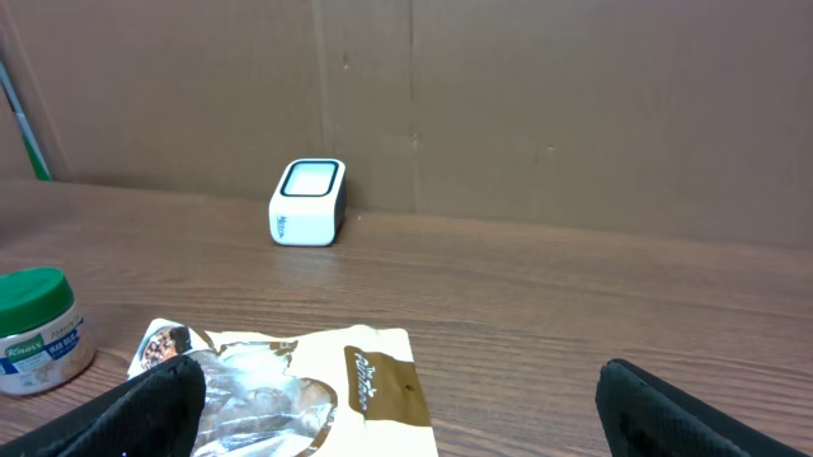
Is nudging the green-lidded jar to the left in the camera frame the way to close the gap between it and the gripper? No.
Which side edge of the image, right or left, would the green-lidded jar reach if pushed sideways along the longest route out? Right.
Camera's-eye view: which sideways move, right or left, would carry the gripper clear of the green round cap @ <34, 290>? Right.
